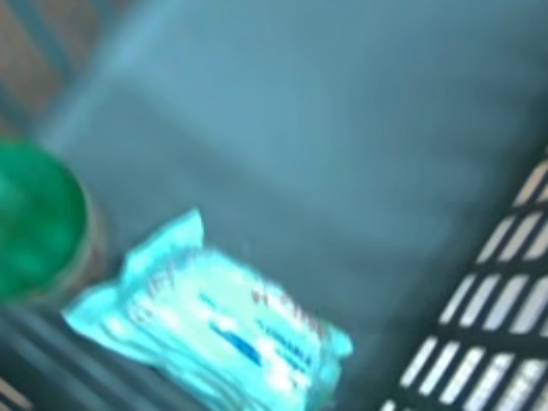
what is distance of the spot at x=304, y=3 to the camera
Answer in centimetres. No need to be exact. Digits only. -> 39
Can you tell me which is farther away, the spot at x=129, y=349 or the spot at x=231, y=133? -> spot at x=231, y=133
What is the distance between the camera and the spot at x=339, y=121? Answer in centimetres. No need to be exact. Digits only. -> 38
How far does the camera sit from the spot at x=380, y=102? Answer in centimetres. No need to be exact. Digits only. -> 38
Need depth of the spot at x=355, y=148 from the camera. Answer in centimetres. No need to be exact. Digits only. -> 38
I want to know how far the spot at x=468, y=123 is from the camera. Answer in centimetres. No need to be exact. Digits only. -> 39
need distance the spot at x=380, y=102 to the spot at x=339, y=121
Answer in centimetres. No need to be exact. Digits only. -> 3
